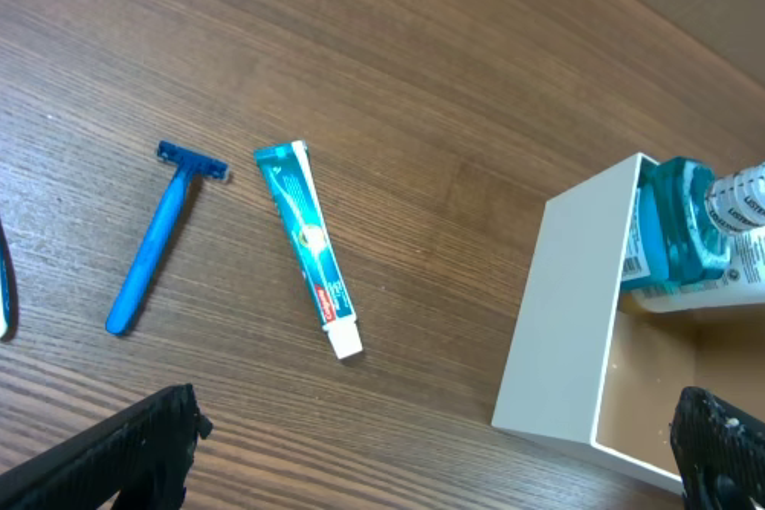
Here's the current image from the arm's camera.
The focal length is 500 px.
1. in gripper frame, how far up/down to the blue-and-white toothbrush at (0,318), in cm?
down by 7.2 cm
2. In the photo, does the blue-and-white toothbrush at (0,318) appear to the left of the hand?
yes
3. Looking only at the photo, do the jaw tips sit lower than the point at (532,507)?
no
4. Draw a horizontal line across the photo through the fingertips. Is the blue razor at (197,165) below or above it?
above
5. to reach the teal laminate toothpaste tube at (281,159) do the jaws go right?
no
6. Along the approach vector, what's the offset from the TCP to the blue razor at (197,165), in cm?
approx. 21.3 cm
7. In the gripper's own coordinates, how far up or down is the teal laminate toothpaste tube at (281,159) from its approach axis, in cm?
down by 2.4 cm
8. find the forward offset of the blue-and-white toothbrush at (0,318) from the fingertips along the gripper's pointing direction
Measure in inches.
approx. 5.1 in
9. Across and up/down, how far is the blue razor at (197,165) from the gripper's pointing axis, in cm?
left by 14.4 cm and down by 2.0 cm
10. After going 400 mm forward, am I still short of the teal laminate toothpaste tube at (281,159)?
no
